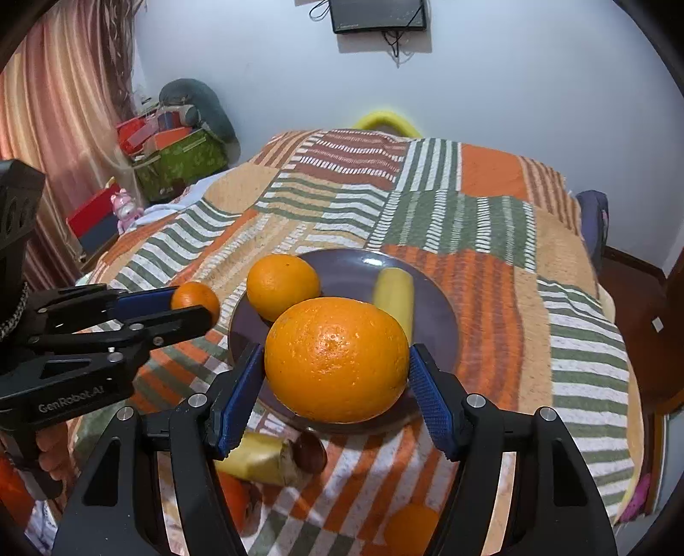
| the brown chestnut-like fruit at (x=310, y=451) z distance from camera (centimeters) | 14.7 |
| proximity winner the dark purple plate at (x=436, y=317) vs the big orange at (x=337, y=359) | big orange |
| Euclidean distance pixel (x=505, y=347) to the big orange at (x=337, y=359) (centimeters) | 17.0 |
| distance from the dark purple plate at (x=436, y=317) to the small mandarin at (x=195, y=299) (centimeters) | 19.0 |
